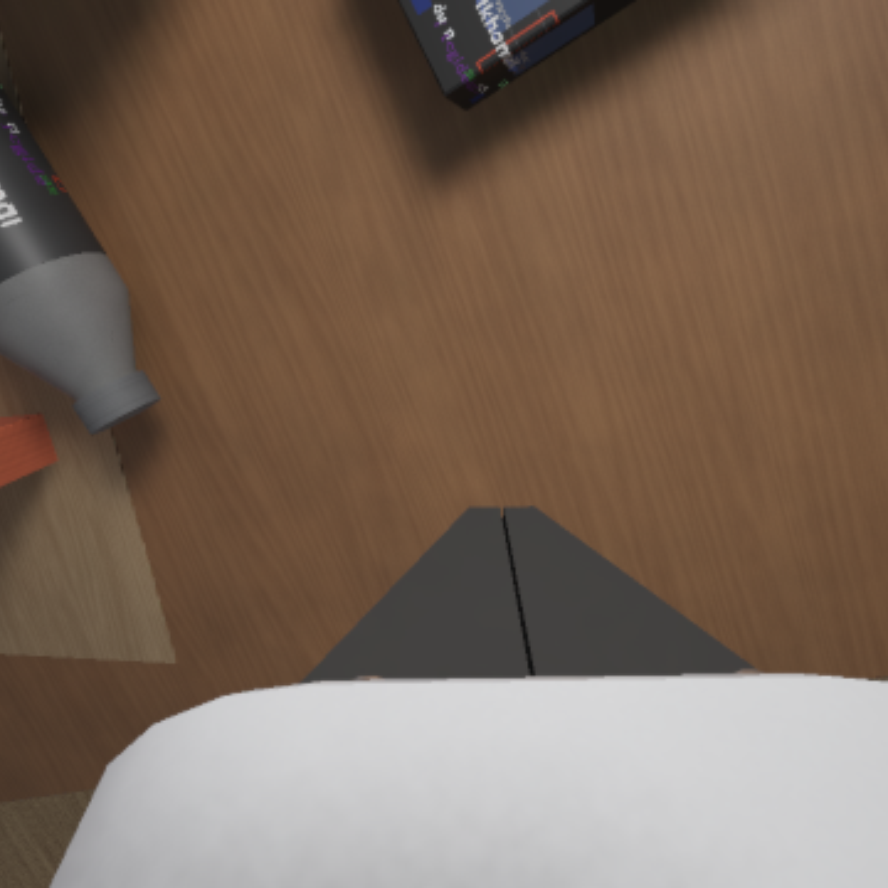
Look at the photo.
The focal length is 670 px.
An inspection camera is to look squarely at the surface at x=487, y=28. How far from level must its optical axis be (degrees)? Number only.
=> 90
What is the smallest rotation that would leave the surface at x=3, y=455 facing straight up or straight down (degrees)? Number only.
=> 90
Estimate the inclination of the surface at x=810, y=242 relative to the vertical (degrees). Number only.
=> 90
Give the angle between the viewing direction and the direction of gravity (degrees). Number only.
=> 23
